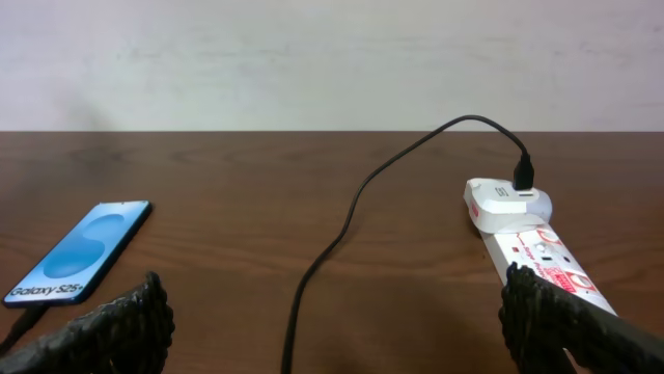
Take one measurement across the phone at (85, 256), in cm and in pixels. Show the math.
Real span ≈ 15.4 cm
Endpoints: (38, 303), (141, 201)
Span in the image = √((141 - 38)² + (303 - 201)²) = 145 px
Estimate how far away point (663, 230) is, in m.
0.353
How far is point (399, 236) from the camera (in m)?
0.364
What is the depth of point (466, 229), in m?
0.369
